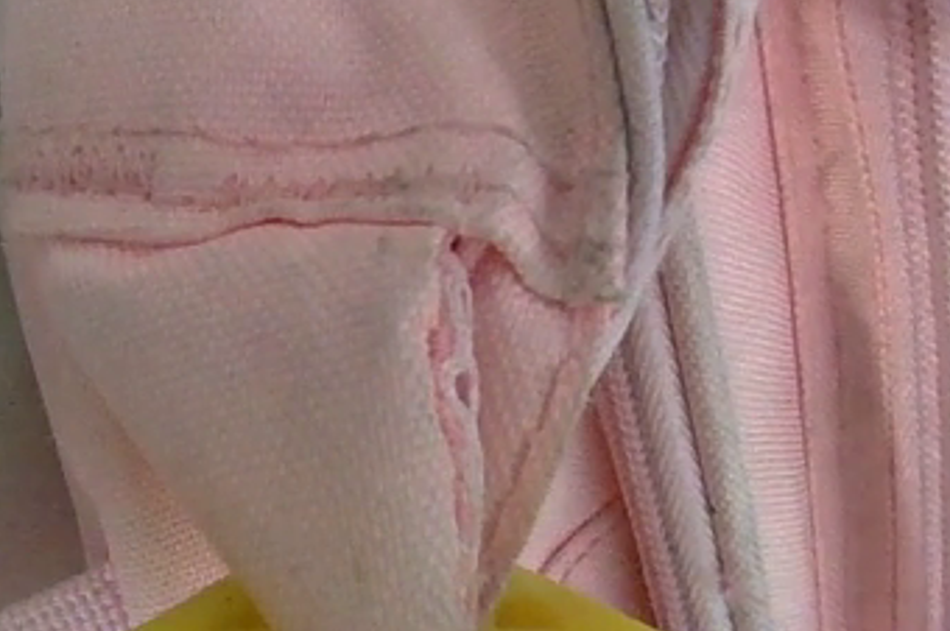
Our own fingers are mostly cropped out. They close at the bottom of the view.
pre-approach gripper alignment for the large pink fabric backpack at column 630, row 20 ... 1.6 cm to the right / 5.0 cm up
the large pink fabric backpack offset from fingertips along pointing direction ... 0.7 cm
